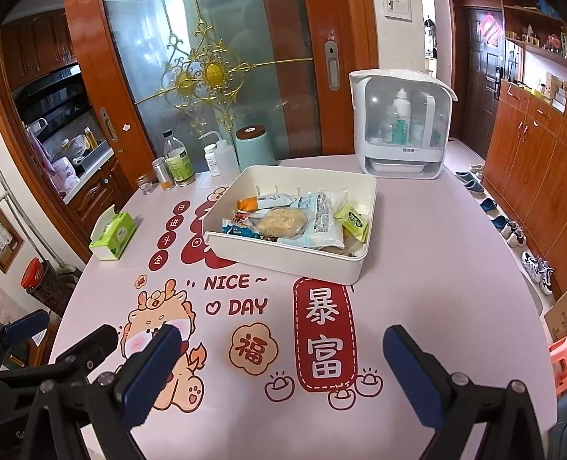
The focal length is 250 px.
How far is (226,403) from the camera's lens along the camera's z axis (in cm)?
28.7

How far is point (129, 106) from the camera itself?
2.096ft

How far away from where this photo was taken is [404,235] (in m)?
0.48

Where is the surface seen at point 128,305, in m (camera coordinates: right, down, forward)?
(-0.344, 0.157, 0.443)

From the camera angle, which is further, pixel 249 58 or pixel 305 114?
pixel 305 114

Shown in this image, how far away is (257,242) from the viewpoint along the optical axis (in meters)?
0.41

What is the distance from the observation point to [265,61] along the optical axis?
1.985ft

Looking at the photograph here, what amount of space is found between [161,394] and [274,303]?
0.26 m

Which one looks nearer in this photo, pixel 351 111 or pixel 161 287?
pixel 161 287

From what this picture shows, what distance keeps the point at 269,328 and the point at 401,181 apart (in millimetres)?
528

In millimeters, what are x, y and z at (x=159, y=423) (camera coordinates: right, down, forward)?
(-200, 302, 260)

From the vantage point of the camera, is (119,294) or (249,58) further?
(249,58)

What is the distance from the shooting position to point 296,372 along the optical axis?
1.036 feet

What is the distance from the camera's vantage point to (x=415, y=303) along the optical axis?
364 mm

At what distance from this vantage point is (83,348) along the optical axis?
0.09m

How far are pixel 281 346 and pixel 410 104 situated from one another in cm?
63.2

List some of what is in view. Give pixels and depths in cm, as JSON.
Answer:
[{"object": "yellow-green packet", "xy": [353, 220], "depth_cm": 43.8}, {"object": "big pale bag", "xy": [323, 220], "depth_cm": 43.7}, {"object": "white tray", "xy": [281, 259], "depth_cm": 42.1}, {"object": "orange-and-white packet", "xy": [269, 201], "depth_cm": 52.4}, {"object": "round rice cake", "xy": [282, 222], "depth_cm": 45.1}]

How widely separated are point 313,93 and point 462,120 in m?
2.90
